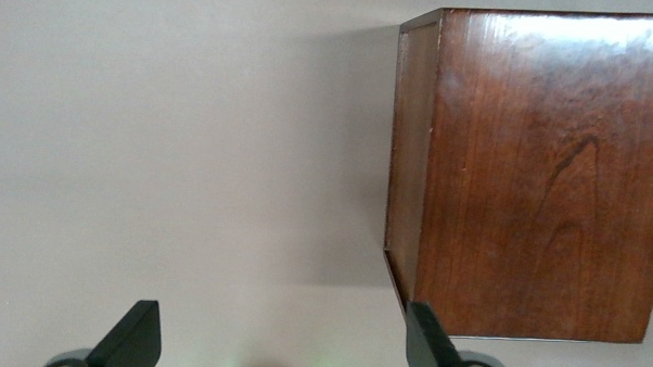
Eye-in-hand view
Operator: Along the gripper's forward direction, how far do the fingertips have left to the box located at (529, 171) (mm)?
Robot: 255 millimetres more.
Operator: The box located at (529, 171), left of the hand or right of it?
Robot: Hmm, right.
